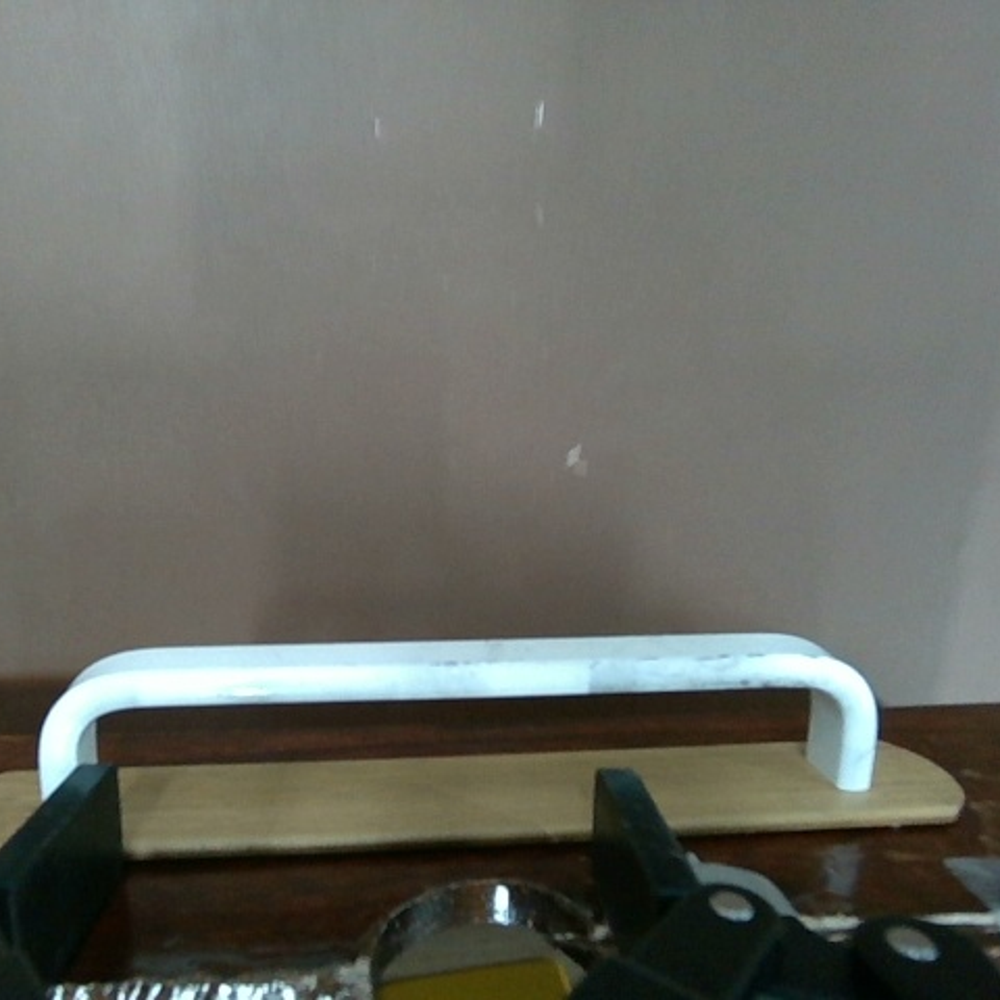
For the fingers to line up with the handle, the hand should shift 5.4 centimetres right.
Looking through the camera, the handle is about 15.9 centimetres away.
